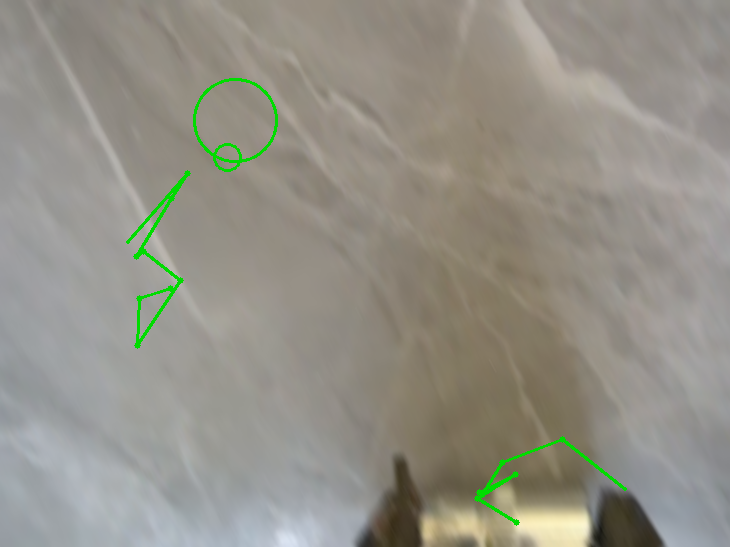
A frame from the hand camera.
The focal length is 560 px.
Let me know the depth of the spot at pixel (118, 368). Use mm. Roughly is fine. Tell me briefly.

It's 117 millimeters away.

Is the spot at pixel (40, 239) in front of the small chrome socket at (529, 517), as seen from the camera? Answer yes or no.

No

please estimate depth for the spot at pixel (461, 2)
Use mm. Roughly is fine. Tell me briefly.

Its depth is about 94 millimeters.

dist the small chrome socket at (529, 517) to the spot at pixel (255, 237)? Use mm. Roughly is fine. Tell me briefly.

Best guess: 65 millimeters.

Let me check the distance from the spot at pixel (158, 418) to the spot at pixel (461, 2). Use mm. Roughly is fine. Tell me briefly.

The distance is about 89 millimeters.

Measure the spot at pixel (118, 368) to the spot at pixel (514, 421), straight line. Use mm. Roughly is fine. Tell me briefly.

~72 millimeters

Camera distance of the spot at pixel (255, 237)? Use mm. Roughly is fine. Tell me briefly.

It's about 108 millimeters away.

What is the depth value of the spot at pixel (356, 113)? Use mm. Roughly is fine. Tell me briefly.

Close to 101 millimeters.

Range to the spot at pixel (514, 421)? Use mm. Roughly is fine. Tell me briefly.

Maybe 104 millimeters.

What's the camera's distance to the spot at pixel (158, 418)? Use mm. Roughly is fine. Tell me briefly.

It's roughly 117 millimeters from the lens.

